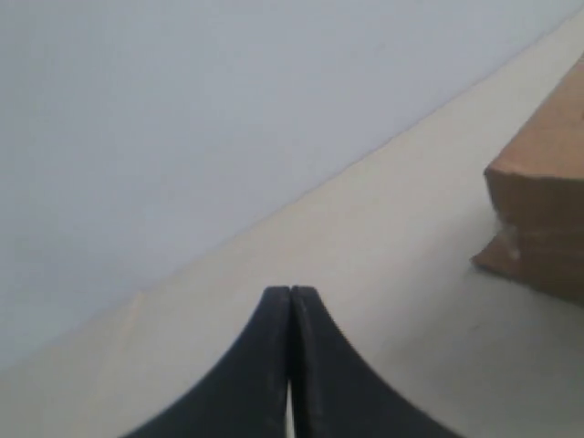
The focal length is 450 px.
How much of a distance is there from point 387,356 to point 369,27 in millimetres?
425

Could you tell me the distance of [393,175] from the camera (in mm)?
581

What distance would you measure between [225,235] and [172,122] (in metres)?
0.196

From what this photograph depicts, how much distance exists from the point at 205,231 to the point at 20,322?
34.4 centimetres

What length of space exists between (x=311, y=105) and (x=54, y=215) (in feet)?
1.331

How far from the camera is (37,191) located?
63.9 centimetres

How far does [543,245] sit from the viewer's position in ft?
0.965

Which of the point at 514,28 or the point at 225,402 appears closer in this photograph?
the point at 225,402

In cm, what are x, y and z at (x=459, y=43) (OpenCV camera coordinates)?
(23.2, -21.3, 62.0)

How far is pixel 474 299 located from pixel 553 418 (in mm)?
107

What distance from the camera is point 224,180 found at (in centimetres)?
66.7

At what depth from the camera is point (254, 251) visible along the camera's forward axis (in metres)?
0.638

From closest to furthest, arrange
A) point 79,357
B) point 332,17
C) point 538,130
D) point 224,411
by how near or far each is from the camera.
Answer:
1. point 224,411
2. point 538,130
3. point 332,17
4. point 79,357

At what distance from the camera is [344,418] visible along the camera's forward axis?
6.3 cm

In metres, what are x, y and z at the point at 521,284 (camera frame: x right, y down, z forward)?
(0.175, 0.065, 0.342)

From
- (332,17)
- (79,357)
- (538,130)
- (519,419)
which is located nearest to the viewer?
(519,419)

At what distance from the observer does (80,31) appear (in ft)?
1.815

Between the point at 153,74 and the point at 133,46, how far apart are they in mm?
40

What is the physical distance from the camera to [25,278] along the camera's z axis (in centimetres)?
70.1

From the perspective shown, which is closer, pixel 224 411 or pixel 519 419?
pixel 224 411

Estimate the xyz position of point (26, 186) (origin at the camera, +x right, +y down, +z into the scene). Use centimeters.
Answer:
(-36.8, -1.7, 63.4)

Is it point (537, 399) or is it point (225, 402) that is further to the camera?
point (537, 399)

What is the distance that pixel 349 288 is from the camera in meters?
0.451
